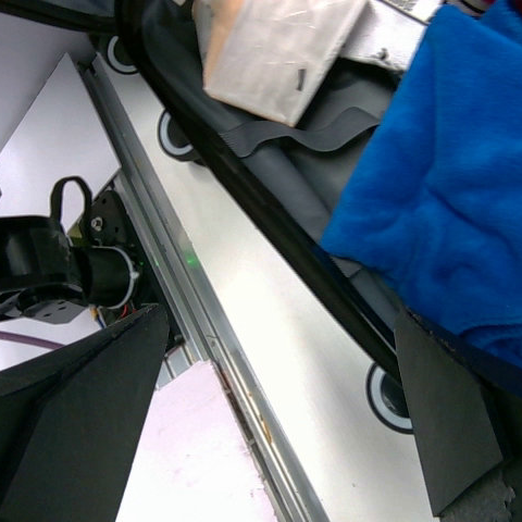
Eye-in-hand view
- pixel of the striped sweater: Not in frame
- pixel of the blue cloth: column 494, row 185
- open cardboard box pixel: Not found
